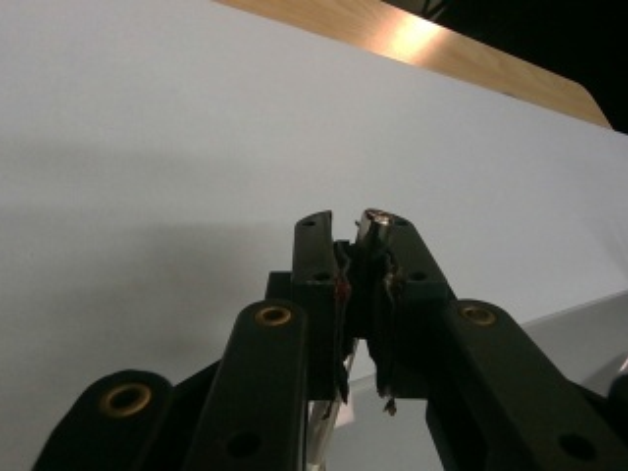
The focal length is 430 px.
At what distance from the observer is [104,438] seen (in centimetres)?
5.0

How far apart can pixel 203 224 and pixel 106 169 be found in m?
0.031

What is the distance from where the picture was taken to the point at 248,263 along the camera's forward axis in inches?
5.21

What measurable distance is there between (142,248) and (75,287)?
20 mm

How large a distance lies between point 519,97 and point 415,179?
0.853 feet

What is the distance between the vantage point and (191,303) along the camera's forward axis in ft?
0.383

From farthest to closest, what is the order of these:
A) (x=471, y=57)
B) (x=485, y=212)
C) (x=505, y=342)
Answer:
(x=471, y=57) > (x=485, y=212) > (x=505, y=342)

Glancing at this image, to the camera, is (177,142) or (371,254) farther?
(177,142)

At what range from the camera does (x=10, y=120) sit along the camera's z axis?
111 mm

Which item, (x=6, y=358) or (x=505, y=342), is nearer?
(x=505, y=342)

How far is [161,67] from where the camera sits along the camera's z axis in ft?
0.486

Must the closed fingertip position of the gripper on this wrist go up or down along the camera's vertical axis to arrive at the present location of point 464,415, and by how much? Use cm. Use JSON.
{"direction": "down", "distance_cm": 2.6}

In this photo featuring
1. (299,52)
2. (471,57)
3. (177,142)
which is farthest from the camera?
(471,57)

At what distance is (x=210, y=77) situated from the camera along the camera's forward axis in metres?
0.159

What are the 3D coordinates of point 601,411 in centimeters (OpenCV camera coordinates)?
(4.1, 2.5, 6.1)

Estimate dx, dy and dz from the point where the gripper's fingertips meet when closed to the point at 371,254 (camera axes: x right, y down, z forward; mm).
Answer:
(3, 2, -22)

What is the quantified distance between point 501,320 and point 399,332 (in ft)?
0.058

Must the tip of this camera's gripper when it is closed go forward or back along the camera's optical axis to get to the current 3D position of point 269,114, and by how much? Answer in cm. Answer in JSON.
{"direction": "forward", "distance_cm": 5.6}

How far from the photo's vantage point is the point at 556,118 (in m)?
0.363

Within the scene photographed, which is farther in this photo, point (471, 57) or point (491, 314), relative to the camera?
point (471, 57)

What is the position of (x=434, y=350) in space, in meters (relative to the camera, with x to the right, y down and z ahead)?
(0.022, 0.021, 0.076)

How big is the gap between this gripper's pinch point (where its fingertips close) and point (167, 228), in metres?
0.052

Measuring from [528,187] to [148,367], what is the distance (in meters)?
0.252

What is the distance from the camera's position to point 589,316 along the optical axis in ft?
0.783

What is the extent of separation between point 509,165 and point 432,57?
0.115 m

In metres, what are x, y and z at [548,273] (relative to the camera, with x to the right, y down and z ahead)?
(0.130, 0.021, 0.236)

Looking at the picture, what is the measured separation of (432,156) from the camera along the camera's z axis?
0.223 metres
